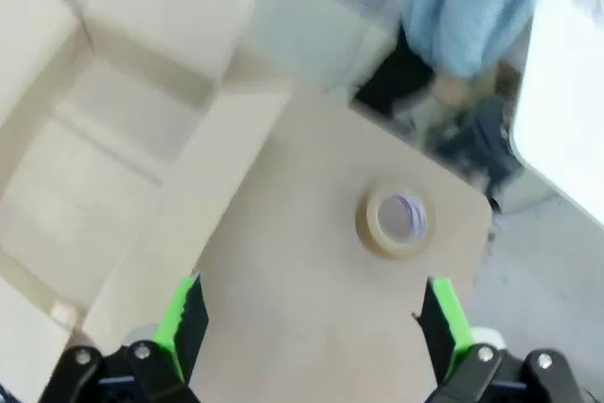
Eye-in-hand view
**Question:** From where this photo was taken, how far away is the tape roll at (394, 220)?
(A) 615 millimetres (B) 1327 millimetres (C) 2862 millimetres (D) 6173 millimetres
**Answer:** (A) 615 millimetres

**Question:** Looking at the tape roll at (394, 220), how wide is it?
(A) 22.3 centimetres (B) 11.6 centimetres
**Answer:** (B) 11.6 centimetres

